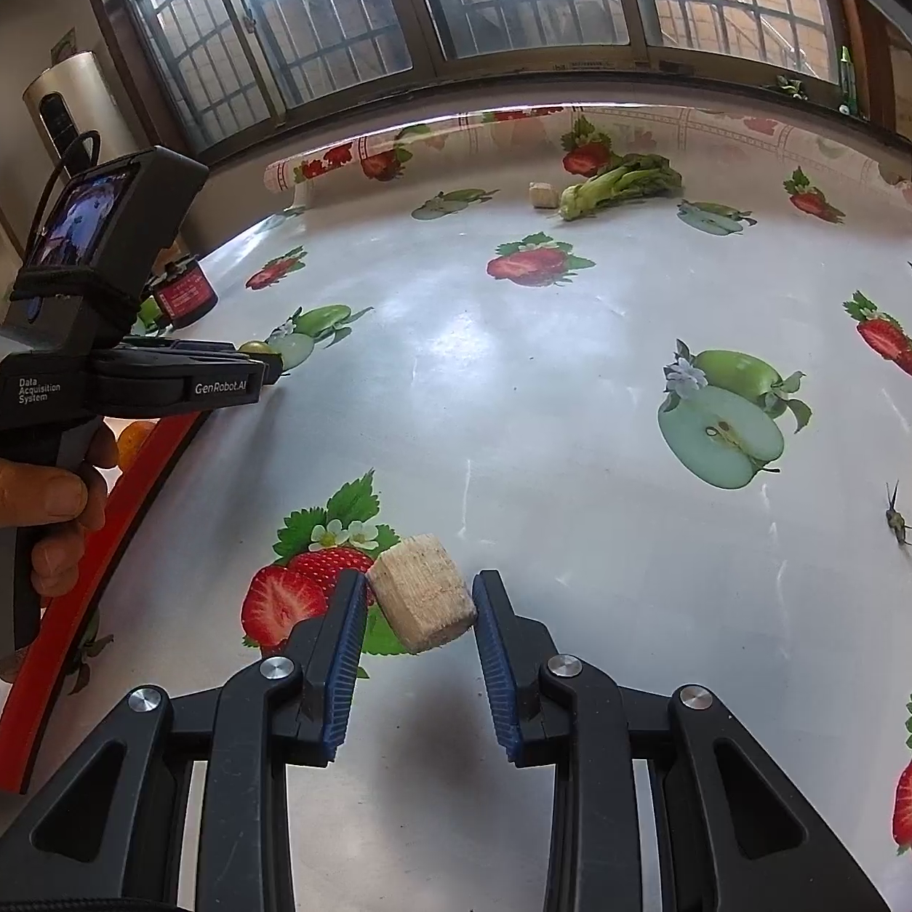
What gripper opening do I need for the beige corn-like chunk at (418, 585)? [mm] 22mm
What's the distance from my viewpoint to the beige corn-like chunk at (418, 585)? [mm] 109mm
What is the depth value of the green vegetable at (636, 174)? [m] 0.309m
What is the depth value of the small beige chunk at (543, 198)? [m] 0.340m
